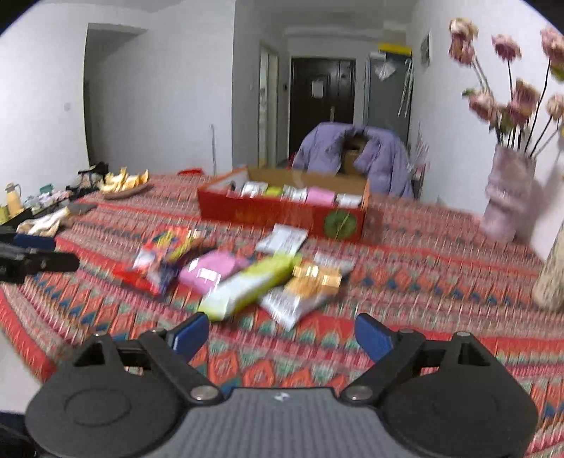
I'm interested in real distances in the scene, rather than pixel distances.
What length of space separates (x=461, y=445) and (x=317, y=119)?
503.4 centimetres

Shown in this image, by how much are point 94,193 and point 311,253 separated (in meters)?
0.816

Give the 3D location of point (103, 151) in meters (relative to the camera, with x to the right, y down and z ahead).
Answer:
(-2.956, -1.687, 3.317)

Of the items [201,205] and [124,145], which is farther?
[124,145]

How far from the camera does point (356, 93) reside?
390.2 cm

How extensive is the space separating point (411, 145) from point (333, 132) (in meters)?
1.617

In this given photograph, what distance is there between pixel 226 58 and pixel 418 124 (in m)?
2.153

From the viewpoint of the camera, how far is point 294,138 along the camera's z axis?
4.637 m

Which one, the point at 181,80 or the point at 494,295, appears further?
the point at 181,80

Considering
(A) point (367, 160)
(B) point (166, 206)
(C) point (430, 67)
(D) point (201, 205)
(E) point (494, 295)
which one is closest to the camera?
(E) point (494, 295)

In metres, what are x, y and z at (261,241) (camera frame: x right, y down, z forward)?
(-0.038, -0.022, 0.449)

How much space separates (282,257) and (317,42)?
4959 mm

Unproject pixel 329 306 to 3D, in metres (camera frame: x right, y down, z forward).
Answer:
(0.055, 0.063, 0.308)

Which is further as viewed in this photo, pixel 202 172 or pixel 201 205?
pixel 202 172

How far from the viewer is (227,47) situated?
2186 millimetres

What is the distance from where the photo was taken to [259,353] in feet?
0.805

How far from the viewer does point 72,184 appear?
80.10 inches

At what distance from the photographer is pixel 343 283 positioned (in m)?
0.351

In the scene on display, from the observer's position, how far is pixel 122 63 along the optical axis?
2480 mm

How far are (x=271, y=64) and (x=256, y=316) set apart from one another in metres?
4.370

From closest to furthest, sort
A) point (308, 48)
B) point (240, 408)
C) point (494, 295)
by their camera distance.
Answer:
1. point (240, 408)
2. point (494, 295)
3. point (308, 48)

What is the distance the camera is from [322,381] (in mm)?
219

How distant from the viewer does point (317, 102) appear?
418.6cm
